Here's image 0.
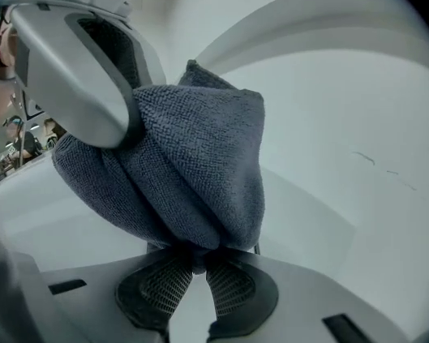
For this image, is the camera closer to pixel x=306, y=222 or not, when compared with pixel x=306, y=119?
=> Yes
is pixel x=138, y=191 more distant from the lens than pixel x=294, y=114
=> No
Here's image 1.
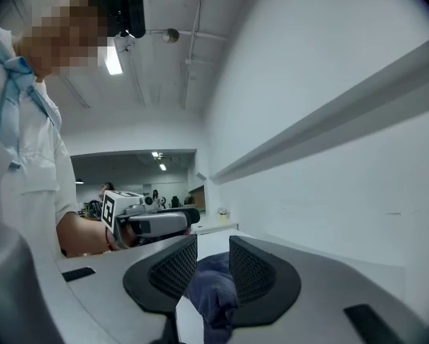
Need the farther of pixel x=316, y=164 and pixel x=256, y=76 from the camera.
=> Pixel x=256, y=76 is deeper.
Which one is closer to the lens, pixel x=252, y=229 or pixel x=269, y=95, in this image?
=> Pretty sure it's pixel x=269, y=95.
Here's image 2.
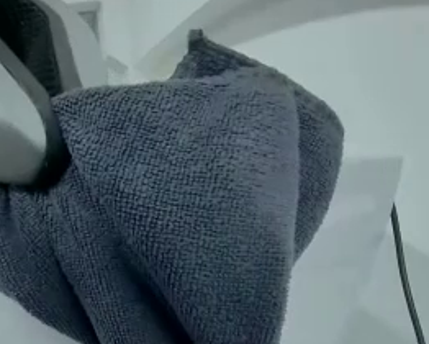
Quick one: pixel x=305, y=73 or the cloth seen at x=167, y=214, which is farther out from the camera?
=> Probably pixel x=305, y=73.
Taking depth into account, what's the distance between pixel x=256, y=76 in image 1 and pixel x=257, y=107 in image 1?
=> Straight line: 0.261 metres.
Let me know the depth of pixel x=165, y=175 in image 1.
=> 5.080 metres.
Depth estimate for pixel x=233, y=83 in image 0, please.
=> Approximately 0.731 metres.
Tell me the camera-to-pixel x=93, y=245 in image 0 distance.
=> About 0.240 metres from the camera.
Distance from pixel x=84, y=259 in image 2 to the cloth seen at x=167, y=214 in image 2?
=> Around 0.029 metres, point to point.
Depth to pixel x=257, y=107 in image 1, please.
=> I'd estimate 0.806 metres.
